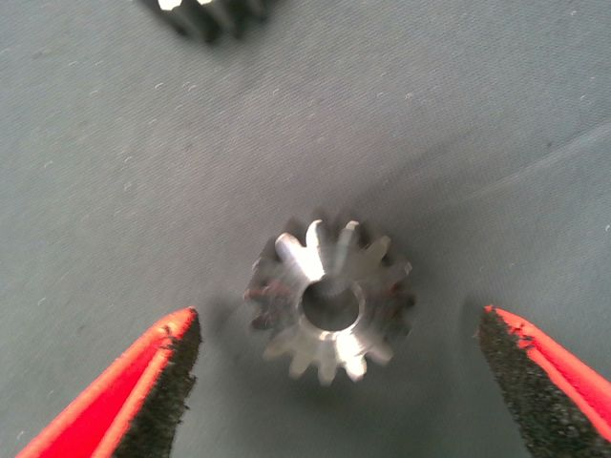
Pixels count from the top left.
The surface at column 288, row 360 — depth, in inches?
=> approximately 4.7 inches
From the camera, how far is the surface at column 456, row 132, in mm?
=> approximately 104 millimeters
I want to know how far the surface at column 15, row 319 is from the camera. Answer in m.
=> approximately 0.119 meters
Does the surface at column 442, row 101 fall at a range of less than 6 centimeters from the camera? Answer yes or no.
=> no
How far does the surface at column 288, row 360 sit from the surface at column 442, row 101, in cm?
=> approximately 9.1 centimeters
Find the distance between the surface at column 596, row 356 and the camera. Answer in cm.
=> approximately 11.6 centimeters
